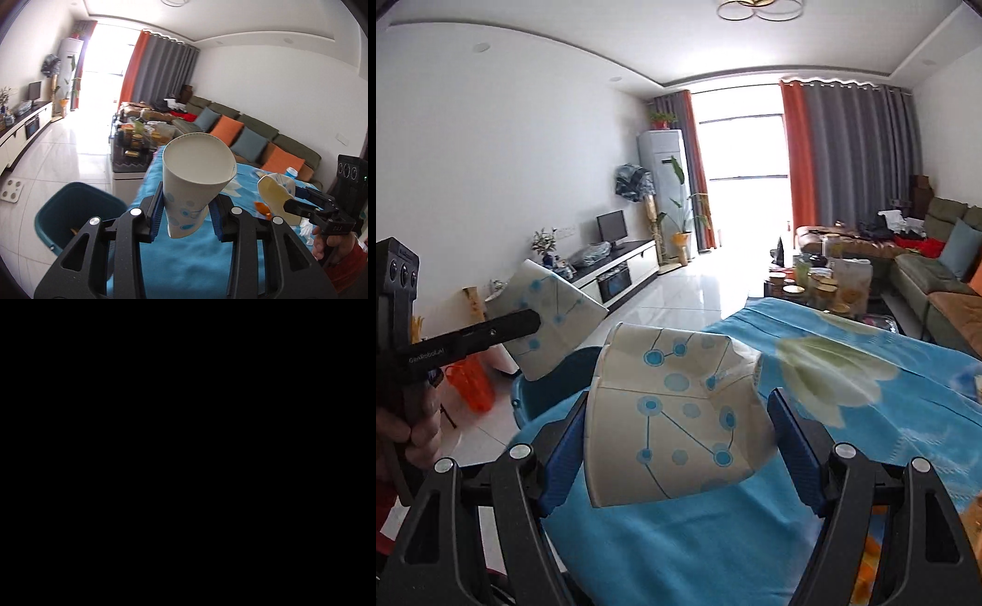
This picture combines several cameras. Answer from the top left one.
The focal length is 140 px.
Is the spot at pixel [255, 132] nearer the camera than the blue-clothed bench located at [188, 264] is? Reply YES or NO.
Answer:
NO
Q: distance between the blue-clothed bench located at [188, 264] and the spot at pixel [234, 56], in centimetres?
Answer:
345.6
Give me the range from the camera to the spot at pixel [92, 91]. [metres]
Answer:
3.010
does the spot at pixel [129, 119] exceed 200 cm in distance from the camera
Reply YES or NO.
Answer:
NO
